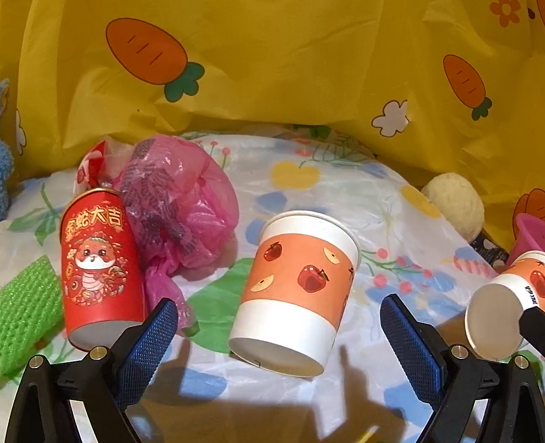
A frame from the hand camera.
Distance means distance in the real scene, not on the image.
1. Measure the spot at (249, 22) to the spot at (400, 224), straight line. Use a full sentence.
The vector from the spot at (249, 22) to the spot at (400, 224) has a length of 300 millimeters.
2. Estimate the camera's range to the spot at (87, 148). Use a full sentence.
The camera is separated from the spot at (87, 148) by 246 millimeters.
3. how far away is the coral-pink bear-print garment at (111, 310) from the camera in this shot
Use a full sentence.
I'd need a view that shows the coral-pink bear-print garment, and this one doesn't.
